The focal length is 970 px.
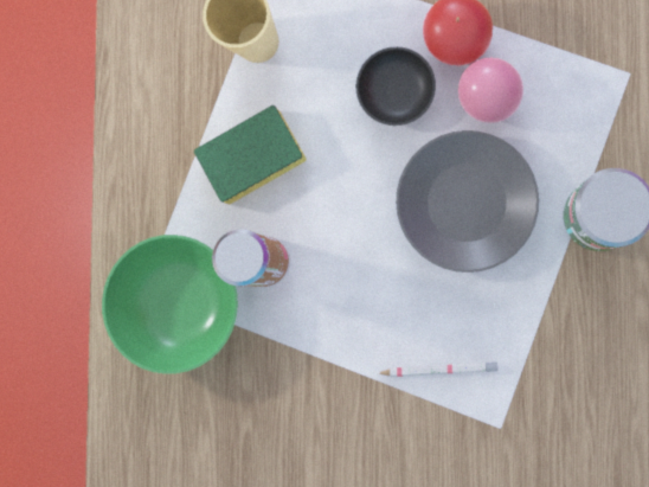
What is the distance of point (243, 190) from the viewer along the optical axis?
40.02 inches

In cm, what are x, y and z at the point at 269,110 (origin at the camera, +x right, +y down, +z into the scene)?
(-5.7, -13.9, 101.6)

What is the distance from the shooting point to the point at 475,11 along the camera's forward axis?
0.96 m

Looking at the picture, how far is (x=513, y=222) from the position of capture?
39.39 inches

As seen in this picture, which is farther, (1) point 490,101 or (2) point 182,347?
(2) point 182,347

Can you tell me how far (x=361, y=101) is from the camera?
1.02 m

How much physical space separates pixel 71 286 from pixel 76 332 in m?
0.09

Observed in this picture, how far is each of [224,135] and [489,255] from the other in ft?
0.99

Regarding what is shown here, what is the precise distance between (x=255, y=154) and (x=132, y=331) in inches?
8.86

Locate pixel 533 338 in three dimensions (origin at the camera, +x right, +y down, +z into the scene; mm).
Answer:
(217, 98, 1002)

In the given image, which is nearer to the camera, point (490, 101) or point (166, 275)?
point (490, 101)

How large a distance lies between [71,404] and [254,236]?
3.808 feet

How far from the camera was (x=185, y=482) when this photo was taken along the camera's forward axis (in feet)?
3.42

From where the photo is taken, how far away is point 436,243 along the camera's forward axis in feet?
3.31

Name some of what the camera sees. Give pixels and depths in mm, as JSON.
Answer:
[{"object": "cup", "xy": [242, 21], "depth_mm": 1040}, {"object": "pencil", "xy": [439, 370], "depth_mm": 1004}, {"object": "bowl", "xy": [168, 305], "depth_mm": 1051}]

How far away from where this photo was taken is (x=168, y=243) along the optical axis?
102.2 centimetres

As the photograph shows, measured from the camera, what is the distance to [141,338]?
103.6 cm
